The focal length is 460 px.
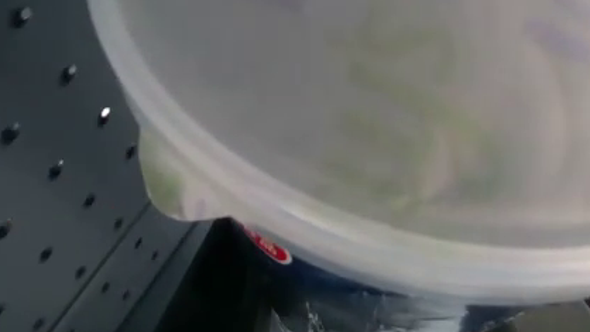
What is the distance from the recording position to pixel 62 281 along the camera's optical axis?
18.4cm

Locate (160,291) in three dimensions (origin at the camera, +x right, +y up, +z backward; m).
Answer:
(-0.072, -0.067, -0.247)

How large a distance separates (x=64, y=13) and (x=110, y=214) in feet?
0.274

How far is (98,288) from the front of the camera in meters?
0.206

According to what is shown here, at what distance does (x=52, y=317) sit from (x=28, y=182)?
0.066 meters

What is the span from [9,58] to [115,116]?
4.6 cm

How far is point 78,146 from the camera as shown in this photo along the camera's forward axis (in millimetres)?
165

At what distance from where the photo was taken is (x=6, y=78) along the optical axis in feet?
0.433

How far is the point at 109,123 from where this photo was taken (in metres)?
0.173

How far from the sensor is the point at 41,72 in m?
0.141

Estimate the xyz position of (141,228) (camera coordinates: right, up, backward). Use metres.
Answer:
(-0.071, -0.029, -0.217)

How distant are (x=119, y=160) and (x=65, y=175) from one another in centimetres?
2.4

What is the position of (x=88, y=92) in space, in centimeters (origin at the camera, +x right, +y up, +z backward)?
(-6.9, 2.4, -16.0)

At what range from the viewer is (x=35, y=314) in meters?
0.178

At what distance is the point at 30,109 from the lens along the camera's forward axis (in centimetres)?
14.2

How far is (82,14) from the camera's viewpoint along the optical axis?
5.77 inches
